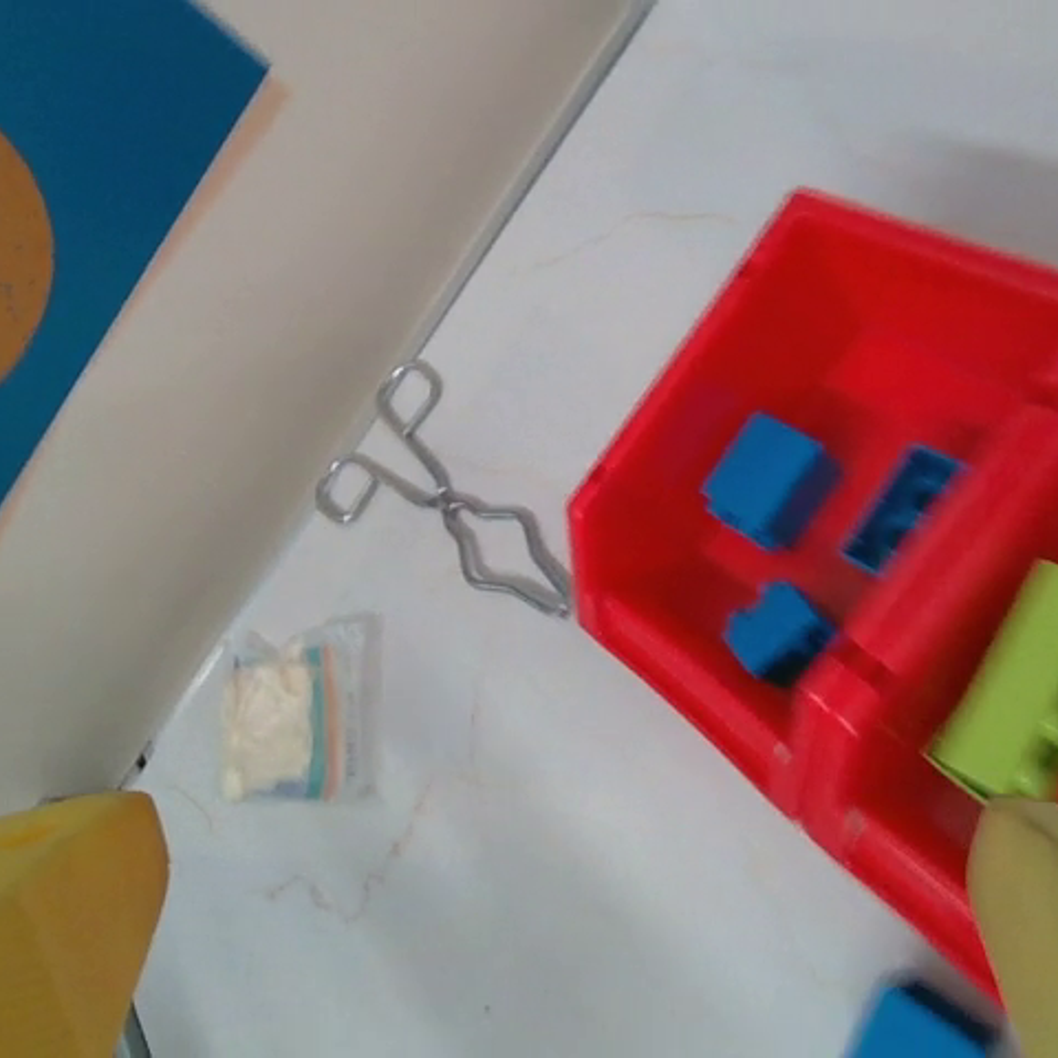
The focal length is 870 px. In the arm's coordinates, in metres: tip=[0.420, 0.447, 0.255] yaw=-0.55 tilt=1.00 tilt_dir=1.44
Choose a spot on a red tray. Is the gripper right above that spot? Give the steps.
Red tray: at (684, 640)
Spot straight below the gripper: (940, 880)
Offset right in the picture ≈ -0.079 m
Offset up in the picture ≈ 0.084 m
Picture right, in the arm's axes = (cos(yaw), sin(yaw)) = (cos(-0.55), sin(-0.55)) = (0.853, -0.523)
Picture up, in the arm's axes = (-sin(yaw), cos(yaw)) = (0.523, 0.853)
Move = offset right · picture right + offset up · picture up = -0.079 · (0.853, -0.523) + 0.084 · (0.523, 0.853) = (-0.023, 0.113) m
Goal = tip + move = (0.420, 0.447) + (-0.023, 0.113) = (0.397, 0.560) m
Distance to move = √((-0.023)² + 0.113²) = 0.115 m
Lined up (within 0.02 m)? 0.115 ≥ 0.02, so no
